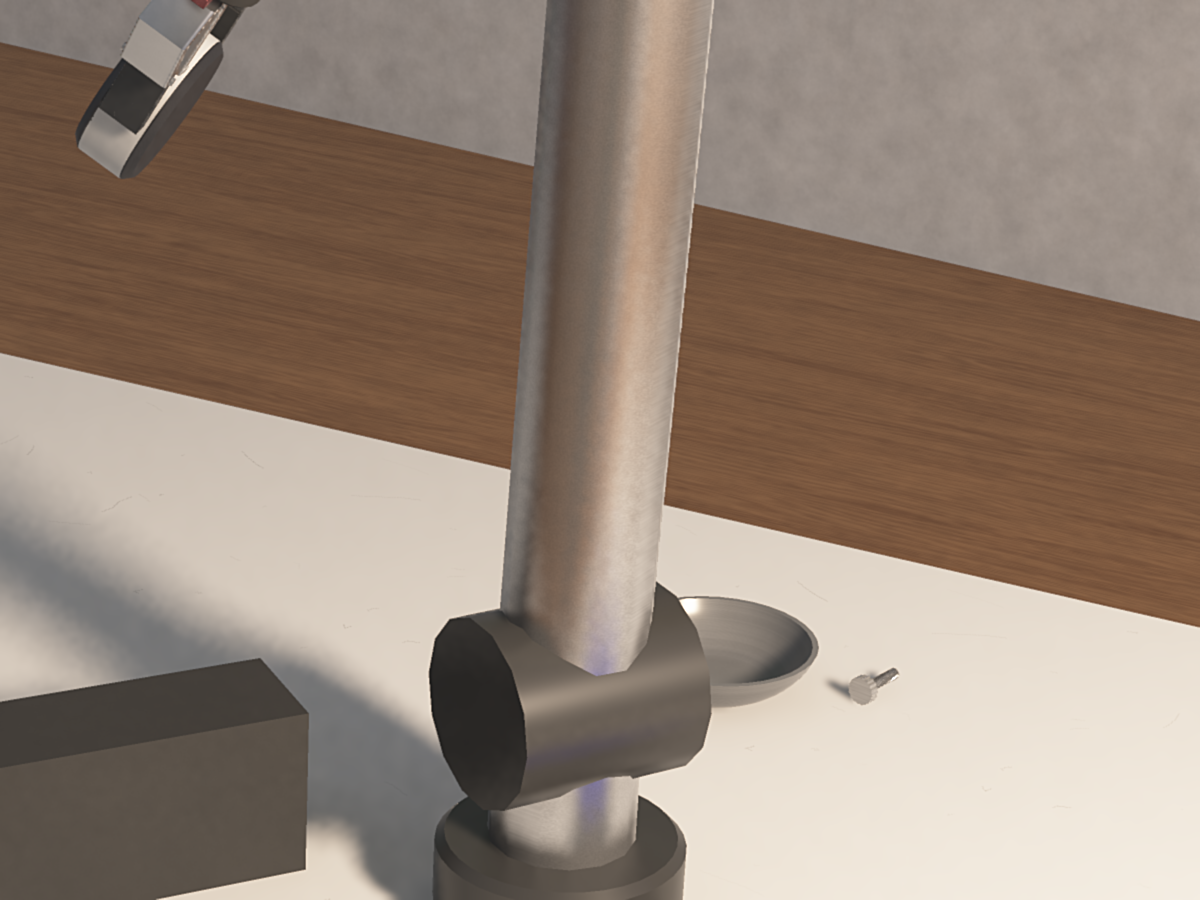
Q: How far would I have to move to get from the bolt at x=869, y=686 to the spot at x=34, y=822 in a straight line?
A: 0.2m
B: 0.4m
A: B
Q: whats closer to the camera the spot at x=34, y=822 or the bolt at x=869, y=686
A: the bolt at x=869, y=686
B: the spot at x=34, y=822
A: B
Q: Let me know the depth of the spot at x=581, y=718.
A: 2.3m
B: 1.3m
C: 0.7m
D: 0.4m
A: B
Q: What's the depth of the spot at x=494, y=304 in this frame?
A: 2.3m
B: 1.2m
C: 4.3m
A: C
Q: Compute the depth of the spot at x=502, y=674 in camera coordinates.
A: 2.4m
B: 1.3m
A: B
Q: What's the distance to the spot at x=250, y=829 from the camera position?
A: 0.8m
B: 1.4m
A: B
Q: Please tell me whether the spot at x=155, y=868 or the spot at x=383, y=134 is farther from the camera.
A: the spot at x=155, y=868
B: the spot at x=383, y=134
A: B
